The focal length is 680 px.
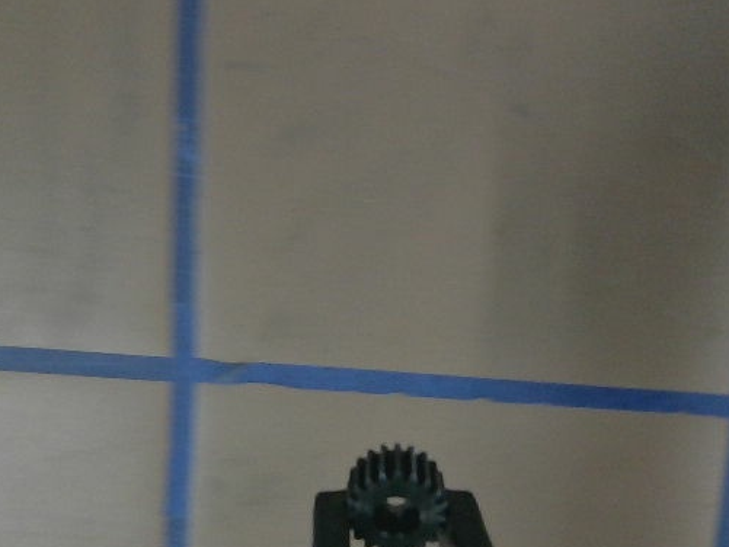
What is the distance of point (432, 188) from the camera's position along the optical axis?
27.1 cm

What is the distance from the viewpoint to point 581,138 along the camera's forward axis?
0.906 feet

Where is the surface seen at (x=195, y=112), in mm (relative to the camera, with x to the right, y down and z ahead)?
(-64, -61, 258)

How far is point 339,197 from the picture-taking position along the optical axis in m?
0.27

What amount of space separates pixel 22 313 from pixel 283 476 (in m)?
0.12

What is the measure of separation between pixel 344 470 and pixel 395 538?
136 millimetres

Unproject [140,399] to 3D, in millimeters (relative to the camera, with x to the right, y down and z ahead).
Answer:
(-90, 50, 268)

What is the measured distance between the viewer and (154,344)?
266 mm

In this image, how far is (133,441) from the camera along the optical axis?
0.883 feet

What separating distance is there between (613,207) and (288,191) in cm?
13.2

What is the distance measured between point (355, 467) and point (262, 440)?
13.0 cm

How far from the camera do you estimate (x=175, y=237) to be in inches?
10.33

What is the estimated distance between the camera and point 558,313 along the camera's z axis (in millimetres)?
283

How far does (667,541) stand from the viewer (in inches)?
11.81

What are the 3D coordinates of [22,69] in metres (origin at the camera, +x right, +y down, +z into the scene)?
(-0.127, -0.076, 0.249)

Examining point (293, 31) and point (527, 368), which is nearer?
point (293, 31)

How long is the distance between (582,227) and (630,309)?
0.04 meters

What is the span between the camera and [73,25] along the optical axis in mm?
250

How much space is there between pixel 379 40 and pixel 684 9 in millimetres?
123
